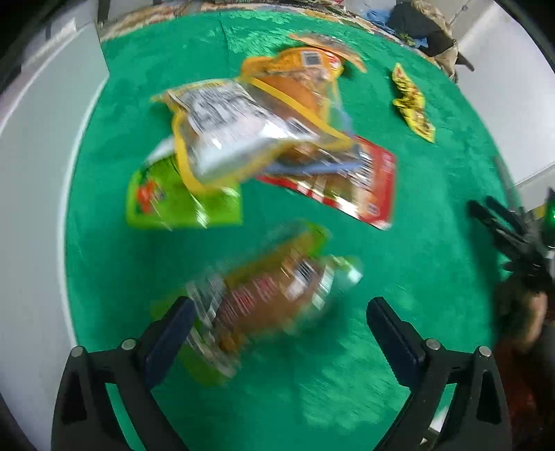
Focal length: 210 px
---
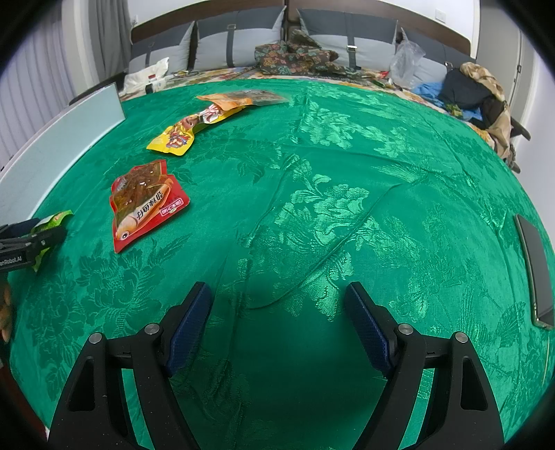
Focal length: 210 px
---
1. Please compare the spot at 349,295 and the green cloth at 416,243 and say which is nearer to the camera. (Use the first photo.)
The spot at 349,295
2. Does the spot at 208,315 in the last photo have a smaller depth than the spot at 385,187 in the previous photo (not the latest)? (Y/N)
Y
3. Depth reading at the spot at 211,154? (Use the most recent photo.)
8.6 inches
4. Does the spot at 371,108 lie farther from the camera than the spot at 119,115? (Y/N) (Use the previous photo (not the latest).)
Y
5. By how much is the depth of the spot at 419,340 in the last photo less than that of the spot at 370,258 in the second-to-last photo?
3.8 inches
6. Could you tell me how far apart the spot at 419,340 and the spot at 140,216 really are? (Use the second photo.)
8.1 inches
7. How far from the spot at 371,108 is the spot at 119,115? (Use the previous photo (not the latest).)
11.2 inches
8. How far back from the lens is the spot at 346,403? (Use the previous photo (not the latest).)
4.9 inches
